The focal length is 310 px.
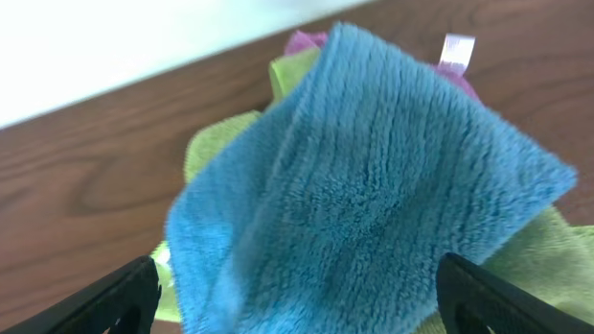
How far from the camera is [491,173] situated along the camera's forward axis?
0.125 m

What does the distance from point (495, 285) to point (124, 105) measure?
0.287 m

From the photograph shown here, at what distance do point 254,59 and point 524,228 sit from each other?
0.749 ft

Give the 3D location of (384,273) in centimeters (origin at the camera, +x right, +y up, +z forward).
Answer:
(3.6, -4.4, 12.8)

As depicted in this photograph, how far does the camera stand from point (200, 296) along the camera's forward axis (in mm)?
169

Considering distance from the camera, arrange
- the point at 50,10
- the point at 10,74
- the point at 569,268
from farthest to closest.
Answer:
the point at 10,74
the point at 50,10
the point at 569,268

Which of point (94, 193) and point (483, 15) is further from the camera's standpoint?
point (483, 15)

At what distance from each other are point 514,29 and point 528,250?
0.757 ft

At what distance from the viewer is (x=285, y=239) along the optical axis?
139 millimetres

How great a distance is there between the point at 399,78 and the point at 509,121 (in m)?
0.154

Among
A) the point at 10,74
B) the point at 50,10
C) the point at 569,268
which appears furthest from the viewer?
the point at 10,74

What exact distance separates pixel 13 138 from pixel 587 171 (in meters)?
0.459

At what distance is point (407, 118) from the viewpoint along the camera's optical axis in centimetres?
14.0

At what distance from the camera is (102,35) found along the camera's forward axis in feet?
0.839

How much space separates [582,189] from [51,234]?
396 millimetres

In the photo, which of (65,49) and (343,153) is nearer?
(343,153)

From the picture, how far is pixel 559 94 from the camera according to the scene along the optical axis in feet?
0.815

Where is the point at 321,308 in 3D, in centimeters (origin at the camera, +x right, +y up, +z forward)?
(1.0, -5.9, 13.0)

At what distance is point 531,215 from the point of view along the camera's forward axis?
0.121 metres

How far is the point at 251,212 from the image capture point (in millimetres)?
158

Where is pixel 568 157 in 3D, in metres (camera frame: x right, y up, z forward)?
(0.203, 0.007, 0.233)

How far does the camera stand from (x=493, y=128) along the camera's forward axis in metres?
0.129

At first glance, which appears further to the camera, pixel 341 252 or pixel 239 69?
pixel 239 69
